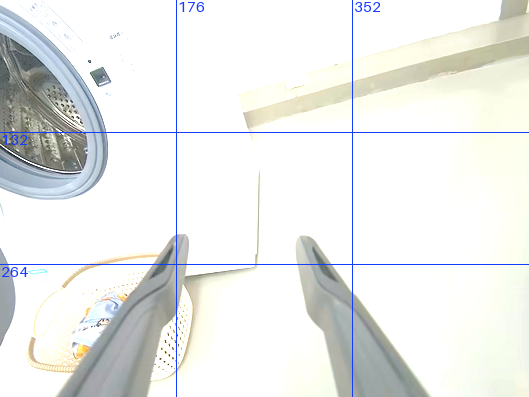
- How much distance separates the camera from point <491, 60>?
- From the lens, point <491, 60> is about 39.2 in away.
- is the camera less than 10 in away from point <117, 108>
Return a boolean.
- False
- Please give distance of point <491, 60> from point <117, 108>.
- Going straight from point <491, 60> to point <117, 108> covers 48.2 in.
